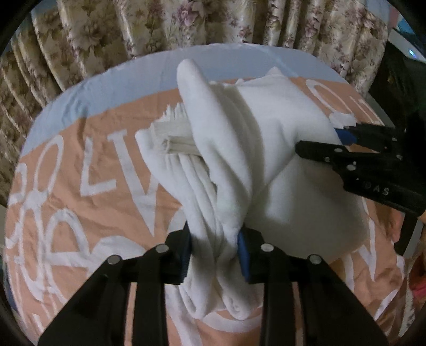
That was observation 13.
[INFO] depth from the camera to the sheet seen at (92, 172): 7.2 inches
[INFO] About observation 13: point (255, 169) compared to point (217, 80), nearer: point (255, 169)
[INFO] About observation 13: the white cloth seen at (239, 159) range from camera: 4.5 inches
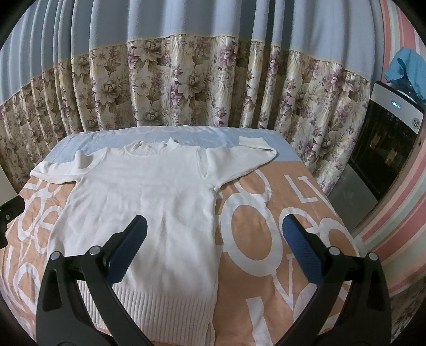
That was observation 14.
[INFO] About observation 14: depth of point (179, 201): 13.7 inches
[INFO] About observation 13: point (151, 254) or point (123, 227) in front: point (151, 254)
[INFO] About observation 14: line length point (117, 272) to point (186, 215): 10.4 inches
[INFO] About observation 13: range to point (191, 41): 17.7 inches
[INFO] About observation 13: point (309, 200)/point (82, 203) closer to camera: point (309, 200)
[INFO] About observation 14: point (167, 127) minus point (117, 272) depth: 22.8 inches
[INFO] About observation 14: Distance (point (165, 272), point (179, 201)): 6.3 inches
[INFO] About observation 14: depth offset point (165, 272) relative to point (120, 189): -5.2 inches
